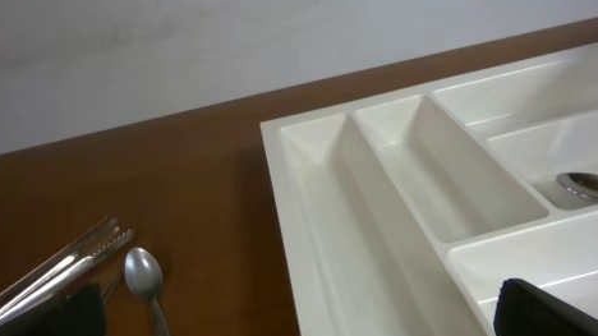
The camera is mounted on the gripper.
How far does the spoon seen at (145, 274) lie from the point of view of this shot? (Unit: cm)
32.6
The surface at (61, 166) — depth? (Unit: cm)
54.5
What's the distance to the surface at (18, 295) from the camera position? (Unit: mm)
336
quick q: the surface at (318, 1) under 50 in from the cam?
Yes.
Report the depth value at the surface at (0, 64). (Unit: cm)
54.9
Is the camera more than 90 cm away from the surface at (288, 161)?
No.
